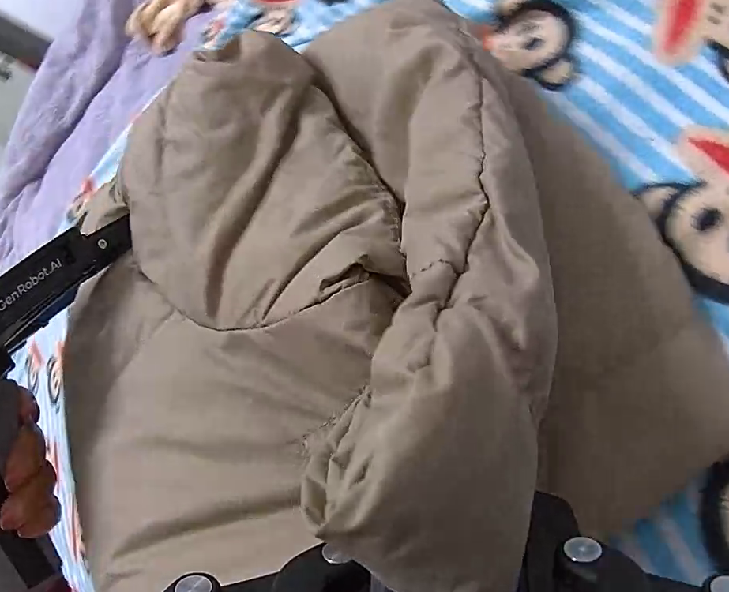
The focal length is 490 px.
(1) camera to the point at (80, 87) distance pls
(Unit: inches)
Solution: Estimated at 32.2in.
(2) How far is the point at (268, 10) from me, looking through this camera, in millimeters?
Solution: Maybe 398mm.
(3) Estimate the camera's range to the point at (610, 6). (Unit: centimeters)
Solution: It's 18.9cm away.
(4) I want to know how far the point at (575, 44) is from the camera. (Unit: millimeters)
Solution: It's about 198mm away.
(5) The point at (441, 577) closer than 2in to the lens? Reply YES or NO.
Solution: NO.
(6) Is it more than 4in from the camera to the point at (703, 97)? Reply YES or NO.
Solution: YES.
